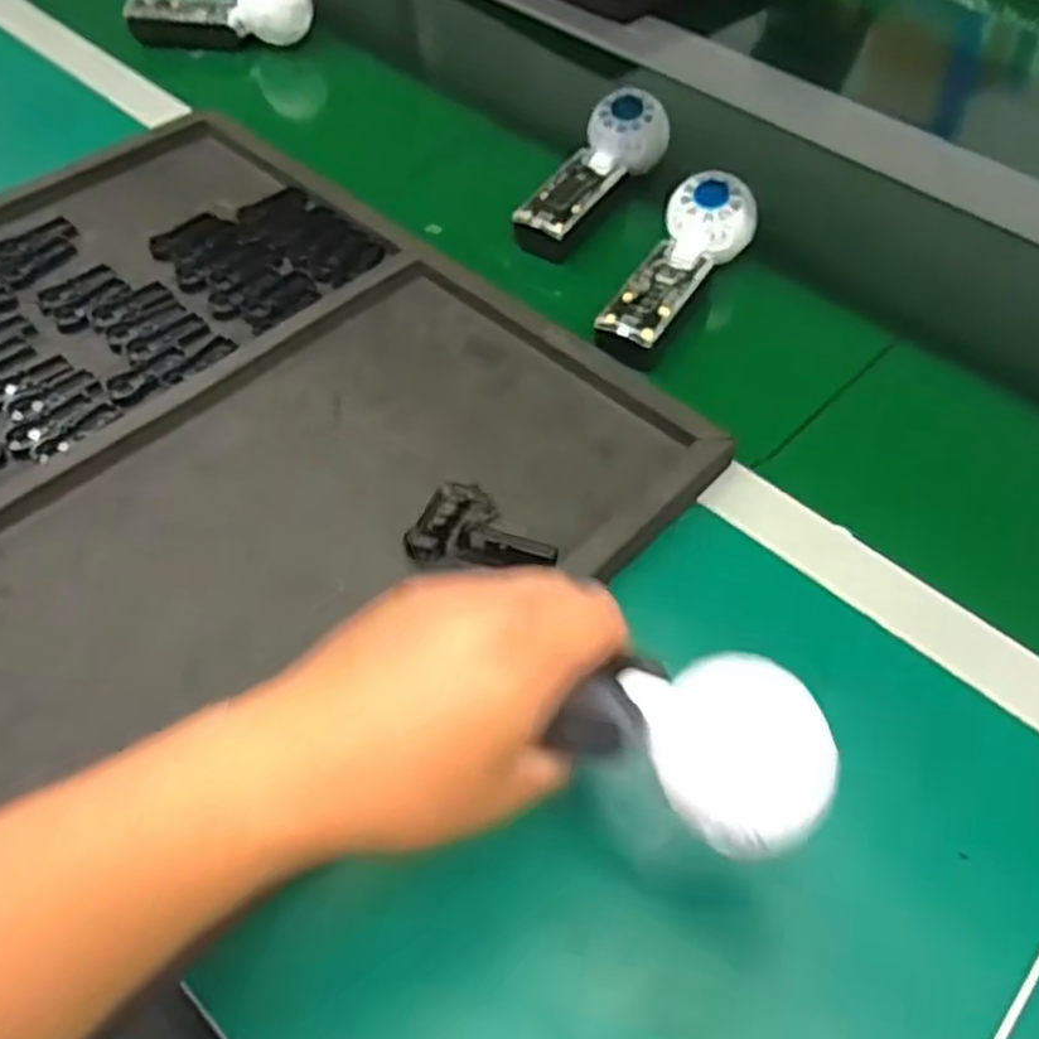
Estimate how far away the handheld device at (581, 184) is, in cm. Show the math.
Opposite edges: (655, 97), (534, 254)
Physical size ≈ 15.6 cm
Size in pixels = √((655 − 534)² + (254 − 97)²) = 198 px
Focal length ≈ 880 px
Depth = focal length × physical size ÷ size in pixels = 880 × 15.6 ÷ 198 = 69.3 cm
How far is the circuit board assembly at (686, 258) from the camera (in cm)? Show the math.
Opposite edges: (736, 176), (621, 362)
Physical size ≈ 15.4 cm
Size in pixels = √((736 − 621)² + (362 − 176)²) = 219 px
Depth = focal length × physical size ÷ size in pixels = 880 × 15.4 ÷ 219 = 61.9 cm
